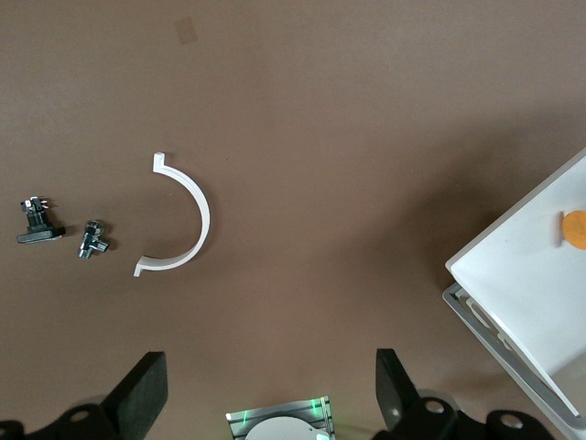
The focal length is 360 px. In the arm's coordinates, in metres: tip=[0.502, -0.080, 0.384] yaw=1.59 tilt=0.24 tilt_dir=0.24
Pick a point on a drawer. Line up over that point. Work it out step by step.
Drawer: pixel (522, 275)
Spot straight below the gripper: (274, 183)
Error right in the image ≈ 0.299 m
Error up in the image ≈ -0.090 m
Image right, in the arm's axes = (cos(yaw), sin(yaw)) = (cos(1.59), sin(1.59)) = (-0.019, 1.000)
Image up, in the arm's axes = (-sin(yaw), cos(yaw)) = (-1.000, -0.019)
Move = error right × image right + error up × image up = 0.299 × (-0.019, 1.000) + (-0.090) × (-1.000, -0.019) = (0.084, 0.301) m
Target = tip + move = (0.502, -0.080) + (0.084, 0.301) = (0.586, 0.221) m
Distance to move = √(0.084² + 0.301²) = 0.313 m
Lined up to begin with (within 0.02 m)? 0.313 ≥ 0.02, so no
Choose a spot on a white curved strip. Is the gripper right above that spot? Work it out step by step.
White curved strip: pixel (204, 217)
Spot straight below the gripper: (274, 183)
Error right in the image ≈ -0.105 m
Error up in the image ≈ -0.045 m
Image right, in the arm's axes = (cos(yaw), sin(yaw)) = (cos(1.59), sin(1.59)) = (-0.019, 1.000)
Image up, in the arm's axes = (-sin(yaw), cos(yaw)) = (-1.000, -0.019)
Move = error right × image right + error up × image up = -0.105 × (-0.019, 1.000) + (-0.045) × (-1.000, -0.019) = (0.047, -0.104) m
Target = tip + move = (0.502, -0.080) + (0.047, -0.104) = (0.549, -0.184) m
Distance to move = √(0.047² + (-0.104)²) = 0.114 m
Lined up (within 0.02 m)? 0.114 ≥ 0.02, so no
